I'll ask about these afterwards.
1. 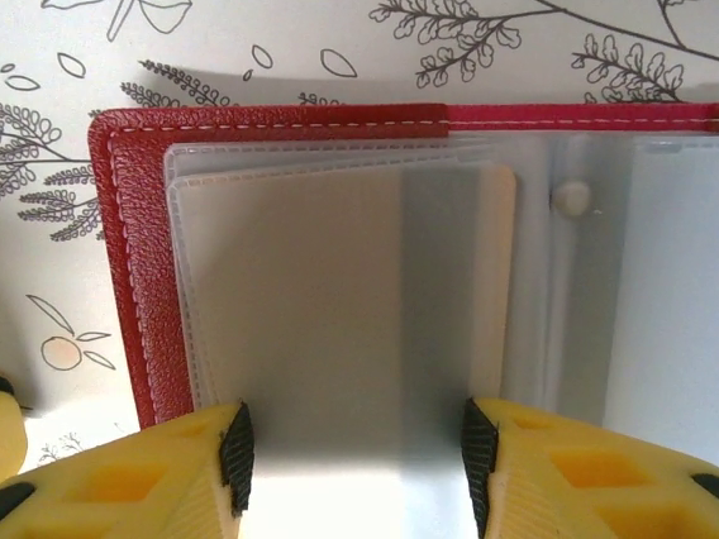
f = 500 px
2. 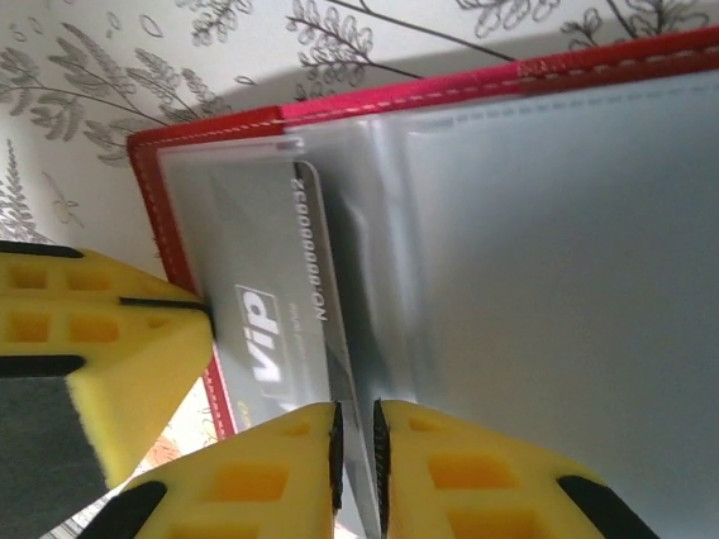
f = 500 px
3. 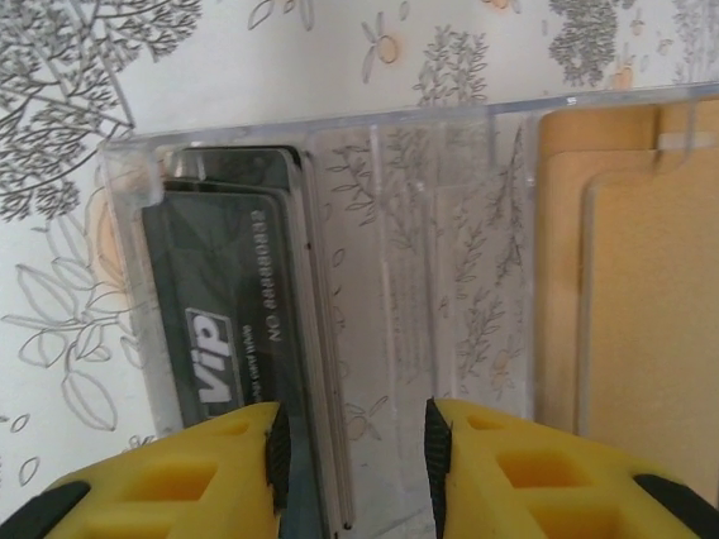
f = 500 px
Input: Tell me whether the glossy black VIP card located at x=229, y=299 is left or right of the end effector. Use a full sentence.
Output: The side of the gripper that the glossy black VIP card located at x=229, y=299 is on is the left.
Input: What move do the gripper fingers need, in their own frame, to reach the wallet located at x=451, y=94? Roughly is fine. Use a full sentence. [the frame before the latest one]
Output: I can touch the wallet located at x=451, y=94 with my fingertips by moving 1 inch to the right, 2 inches up and 0 inches forward.
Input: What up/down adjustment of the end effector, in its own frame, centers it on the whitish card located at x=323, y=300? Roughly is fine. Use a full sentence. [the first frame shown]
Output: The TCP, moving up or down in the tool frame to center on the whitish card located at x=323, y=300, needs to go 1 inch up.
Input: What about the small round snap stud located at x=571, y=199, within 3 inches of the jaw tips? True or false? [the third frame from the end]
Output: true
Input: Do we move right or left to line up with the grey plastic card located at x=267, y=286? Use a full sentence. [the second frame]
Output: Aligning the TCP with the grey plastic card located at x=267, y=286 requires a shift to the left.
